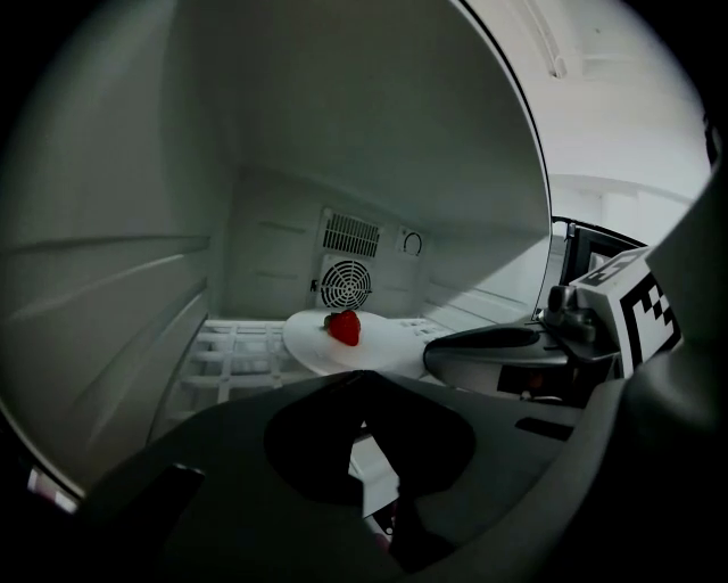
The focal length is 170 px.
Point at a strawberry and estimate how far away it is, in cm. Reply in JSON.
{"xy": [345, 327], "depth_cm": 16.4}
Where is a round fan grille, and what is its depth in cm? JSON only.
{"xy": [347, 284], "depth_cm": 23.8}
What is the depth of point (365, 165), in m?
0.141
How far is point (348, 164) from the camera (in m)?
0.143
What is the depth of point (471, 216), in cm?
20.1
